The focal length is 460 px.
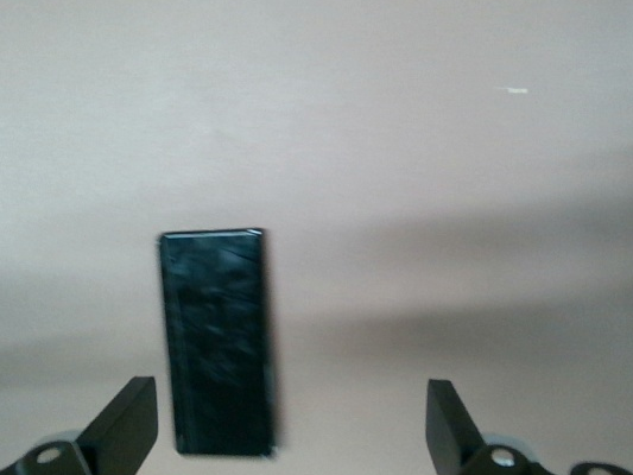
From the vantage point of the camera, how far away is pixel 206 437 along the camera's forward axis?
1.089ft

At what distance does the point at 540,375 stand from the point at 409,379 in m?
0.084

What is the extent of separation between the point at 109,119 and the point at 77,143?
29 millimetres

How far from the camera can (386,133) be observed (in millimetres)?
286

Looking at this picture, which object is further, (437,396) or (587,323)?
(587,323)

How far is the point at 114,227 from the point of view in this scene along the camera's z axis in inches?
12.60

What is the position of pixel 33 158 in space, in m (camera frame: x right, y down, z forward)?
(-0.197, -0.055, 0.321)

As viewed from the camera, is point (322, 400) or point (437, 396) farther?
point (322, 400)

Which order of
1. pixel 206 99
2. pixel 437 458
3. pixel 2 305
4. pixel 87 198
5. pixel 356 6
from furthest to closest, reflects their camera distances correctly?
pixel 2 305
pixel 87 198
pixel 206 99
pixel 356 6
pixel 437 458

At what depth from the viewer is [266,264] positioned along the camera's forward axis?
0.309m

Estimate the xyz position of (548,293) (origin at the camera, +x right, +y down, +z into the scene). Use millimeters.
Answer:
(146, 36, 287)

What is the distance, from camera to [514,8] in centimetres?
26.6

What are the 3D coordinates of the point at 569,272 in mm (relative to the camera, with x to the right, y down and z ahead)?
(158, 22, 283)

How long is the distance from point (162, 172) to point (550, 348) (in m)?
0.279

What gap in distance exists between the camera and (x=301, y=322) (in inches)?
12.25

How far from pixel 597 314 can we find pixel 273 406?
22.1 cm

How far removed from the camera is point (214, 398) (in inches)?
12.86

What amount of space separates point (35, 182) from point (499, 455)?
33.6 cm

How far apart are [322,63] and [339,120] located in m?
0.037

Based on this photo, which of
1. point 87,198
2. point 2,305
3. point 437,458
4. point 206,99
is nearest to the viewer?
point 437,458

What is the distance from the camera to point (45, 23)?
30.6 centimetres

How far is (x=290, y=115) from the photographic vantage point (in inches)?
11.52

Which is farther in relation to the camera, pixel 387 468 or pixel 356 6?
pixel 387 468
